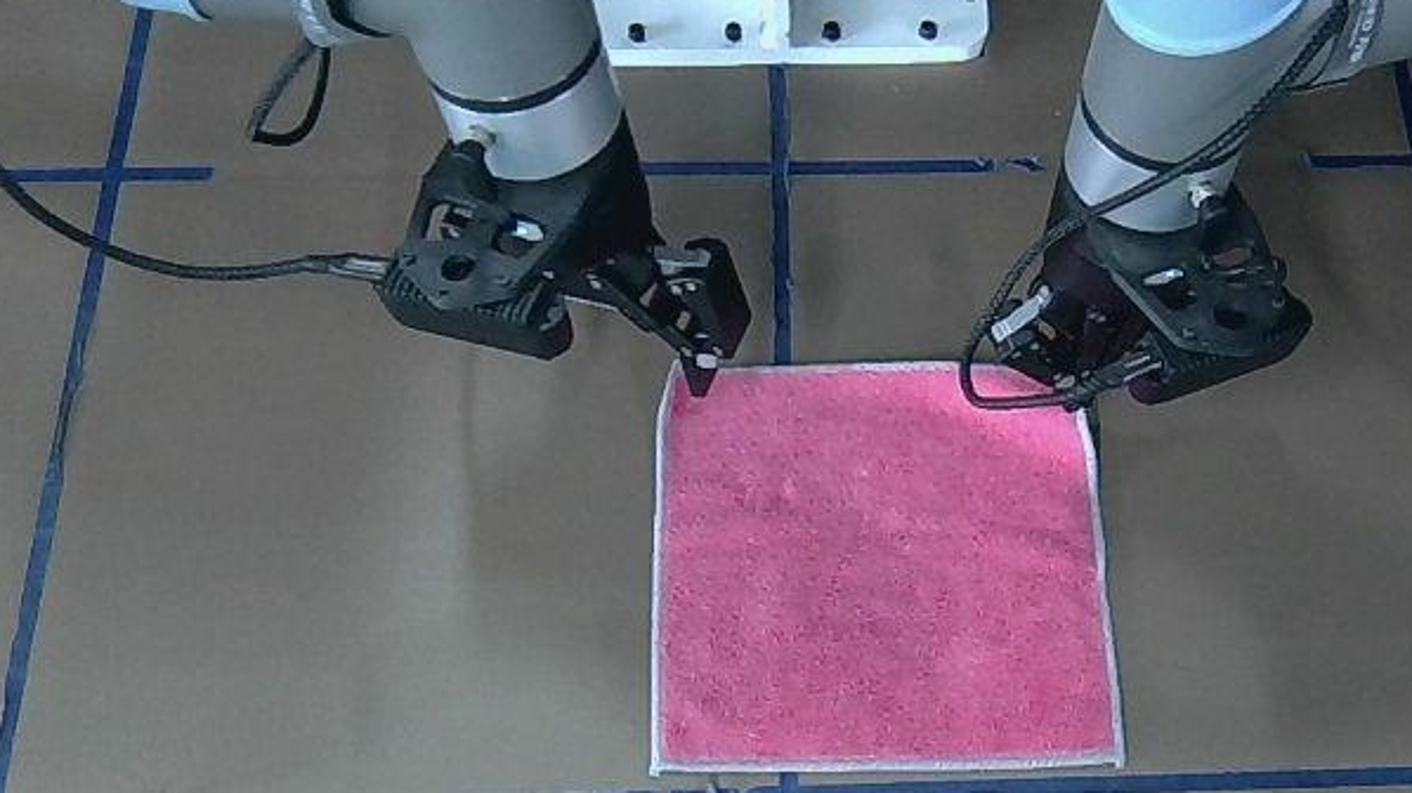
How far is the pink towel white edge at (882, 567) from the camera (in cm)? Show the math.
Opposite edges: (657, 567), (1108, 567)
True size ≈ 24.6 cm
Size in the image = 1108 − 657 = 451 px
Focal length ≈ 1630 px
Distance from the camera = focal length × true size ÷ size in the image = 1630 × 24.6 ÷ 451 = 88.9 cm
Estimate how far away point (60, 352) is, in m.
0.921
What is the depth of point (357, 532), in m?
0.885
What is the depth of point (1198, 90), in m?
0.640
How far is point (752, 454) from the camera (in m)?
0.922
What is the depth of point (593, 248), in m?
0.742
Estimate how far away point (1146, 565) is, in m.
0.894
